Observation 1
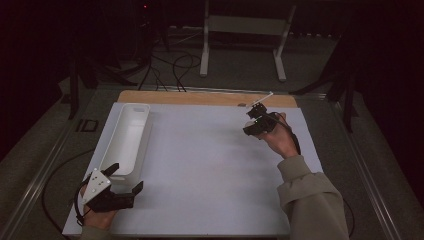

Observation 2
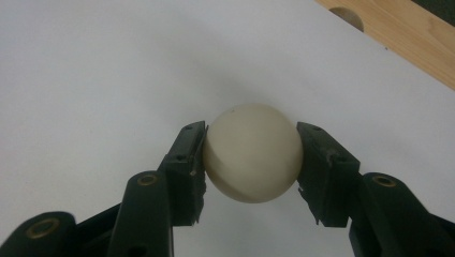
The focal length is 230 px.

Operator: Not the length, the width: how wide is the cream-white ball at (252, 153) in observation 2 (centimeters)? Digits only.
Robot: 3.7
